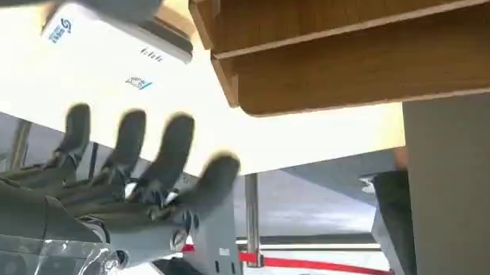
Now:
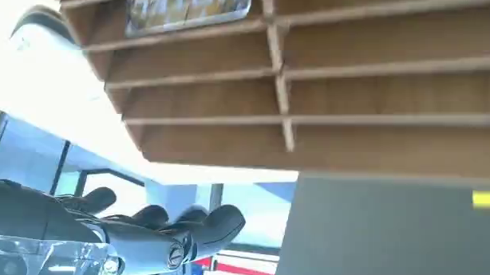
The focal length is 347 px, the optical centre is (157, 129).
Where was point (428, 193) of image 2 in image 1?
out of view
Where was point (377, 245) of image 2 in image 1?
out of view
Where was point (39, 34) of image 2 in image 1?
[82, 12]
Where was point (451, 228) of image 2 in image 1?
out of view
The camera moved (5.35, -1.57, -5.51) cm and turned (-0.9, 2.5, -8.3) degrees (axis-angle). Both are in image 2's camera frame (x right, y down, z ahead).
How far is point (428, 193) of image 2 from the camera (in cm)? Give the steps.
In image 1: out of view, so can't triangulate
Depth by eye ≈ 27.5 cm
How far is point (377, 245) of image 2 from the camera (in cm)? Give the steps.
In image 1: out of view, so can't triangulate
Depth by eye ≈ 27.2 cm
